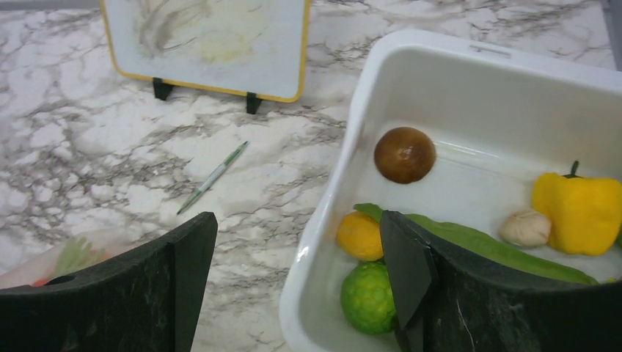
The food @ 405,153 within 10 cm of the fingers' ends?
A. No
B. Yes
A
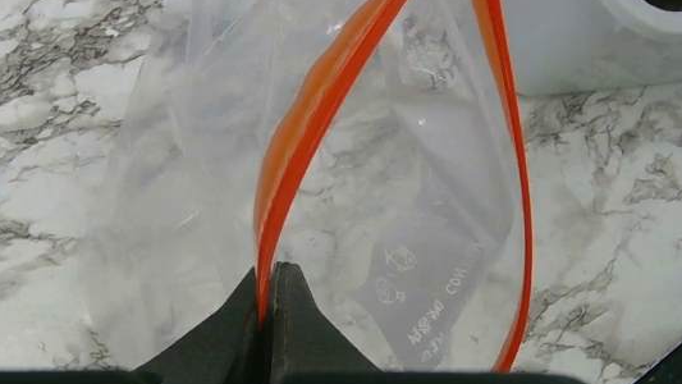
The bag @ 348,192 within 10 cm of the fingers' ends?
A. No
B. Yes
A
